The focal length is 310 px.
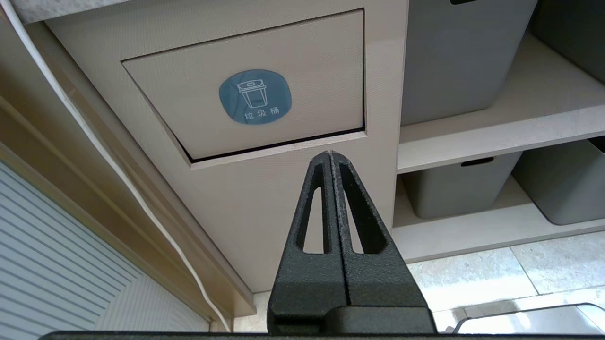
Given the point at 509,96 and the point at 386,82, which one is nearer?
the point at 386,82

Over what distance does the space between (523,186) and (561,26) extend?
471mm

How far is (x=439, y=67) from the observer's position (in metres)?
0.567

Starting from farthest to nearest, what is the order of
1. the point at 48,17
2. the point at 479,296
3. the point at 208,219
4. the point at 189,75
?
the point at 479,296 → the point at 208,219 → the point at 189,75 → the point at 48,17

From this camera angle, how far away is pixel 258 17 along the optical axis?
35.3cm

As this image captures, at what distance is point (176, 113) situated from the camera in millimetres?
446

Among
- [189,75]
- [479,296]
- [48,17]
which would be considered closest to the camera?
[48,17]

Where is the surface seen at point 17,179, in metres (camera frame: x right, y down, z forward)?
(-0.324, 0.008, 0.353)

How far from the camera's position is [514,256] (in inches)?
35.25

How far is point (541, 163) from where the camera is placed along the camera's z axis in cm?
86.7

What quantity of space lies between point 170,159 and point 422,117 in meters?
0.505

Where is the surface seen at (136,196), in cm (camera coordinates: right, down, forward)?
(-24.3, 3.4, 45.4)

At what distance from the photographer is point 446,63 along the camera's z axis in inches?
22.10

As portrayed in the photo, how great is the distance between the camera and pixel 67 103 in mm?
327

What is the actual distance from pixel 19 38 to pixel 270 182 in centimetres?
37.4

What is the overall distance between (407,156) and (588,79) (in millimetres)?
449

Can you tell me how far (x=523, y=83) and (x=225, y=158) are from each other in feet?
2.244

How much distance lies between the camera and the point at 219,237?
0.689 m

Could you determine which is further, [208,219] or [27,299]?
[208,219]

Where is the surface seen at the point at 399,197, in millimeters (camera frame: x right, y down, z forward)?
(326, 81, 1052)

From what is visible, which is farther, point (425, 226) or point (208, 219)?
point (425, 226)

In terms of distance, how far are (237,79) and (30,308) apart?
1.172 feet

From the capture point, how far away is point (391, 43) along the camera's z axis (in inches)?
15.66
